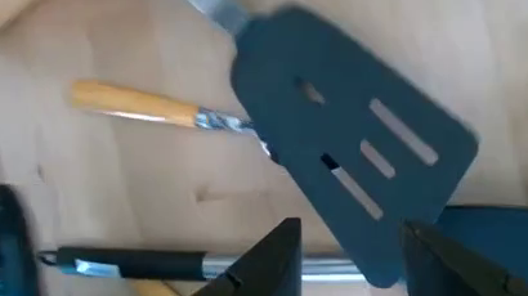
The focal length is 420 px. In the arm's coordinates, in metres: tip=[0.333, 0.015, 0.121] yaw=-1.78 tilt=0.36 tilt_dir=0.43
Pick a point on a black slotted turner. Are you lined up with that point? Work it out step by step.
Black slotted turner: at (352, 157)
Spot straight below the gripper: (382, 192)
Gap right in the image ≈ -0.016 m
Gap up in the image ≈ 0.016 m
Image right, in the arm's axes = (cos(yaw), sin(yaw)) = (cos(-1.78), sin(-1.78)) = (-0.208, -0.978)
Image up, in the arm's axes = (-sin(yaw), cos(yaw)) = (0.978, -0.208)
Move = gap right × image right + gap up × image up = -0.016 × (-0.208, -0.978) + 0.016 × (0.978, -0.208) = (0.019, 0.012) m
Target = tip + move = (0.333, 0.015) + (0.019, 0.012) = (0.352, 0.027) m
Distance to move = √(0.019² + 0.012²) = 0.022 m
Lined up (within 0.02 m)? 0.022 ≥ 0.02, so no
